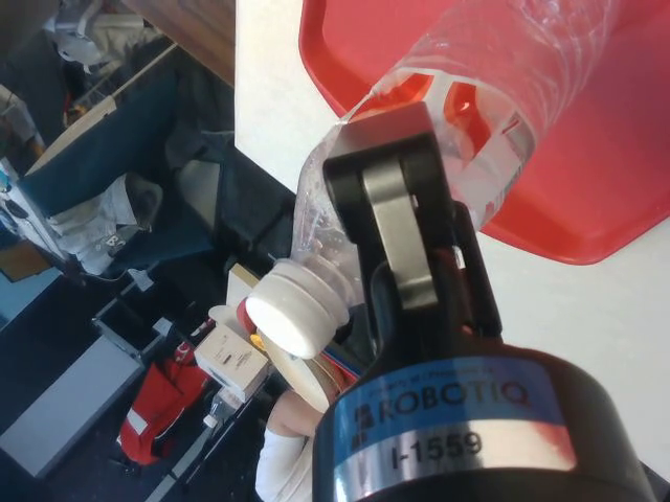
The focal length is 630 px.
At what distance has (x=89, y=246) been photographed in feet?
6.247

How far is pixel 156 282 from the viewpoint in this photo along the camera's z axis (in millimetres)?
4166

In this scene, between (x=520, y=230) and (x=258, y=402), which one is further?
(x=258, y=402)

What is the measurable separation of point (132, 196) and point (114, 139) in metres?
0.173

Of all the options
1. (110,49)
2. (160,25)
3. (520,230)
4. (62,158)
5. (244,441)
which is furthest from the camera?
(244,441)

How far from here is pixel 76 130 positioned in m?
1.936

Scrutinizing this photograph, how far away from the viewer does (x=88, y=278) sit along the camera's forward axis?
2.901 metres

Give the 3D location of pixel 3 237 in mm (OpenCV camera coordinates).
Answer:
(-1494, -110, 2879)

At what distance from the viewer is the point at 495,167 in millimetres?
198

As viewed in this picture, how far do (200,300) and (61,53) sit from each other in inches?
48.54

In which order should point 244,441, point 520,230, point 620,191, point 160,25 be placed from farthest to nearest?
point 244,441
point 160,25
point 520,230
point 620,191

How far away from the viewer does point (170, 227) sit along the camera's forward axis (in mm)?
2085

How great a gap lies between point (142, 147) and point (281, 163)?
4.643 ft

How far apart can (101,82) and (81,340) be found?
8.718 ft

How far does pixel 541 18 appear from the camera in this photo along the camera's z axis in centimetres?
21.8

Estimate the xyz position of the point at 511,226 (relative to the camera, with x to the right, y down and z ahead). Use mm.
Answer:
(122, -25, 447)

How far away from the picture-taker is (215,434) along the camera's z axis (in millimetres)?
4122

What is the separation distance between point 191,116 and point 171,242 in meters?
0.691

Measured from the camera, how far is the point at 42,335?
429.6 centimetres

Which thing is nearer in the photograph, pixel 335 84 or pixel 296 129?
pixel 335 84

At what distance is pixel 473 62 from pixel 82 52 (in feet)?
7.070

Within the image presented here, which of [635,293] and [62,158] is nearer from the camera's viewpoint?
[635,293]

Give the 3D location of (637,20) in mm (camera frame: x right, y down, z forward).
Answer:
(141, -114, 301)
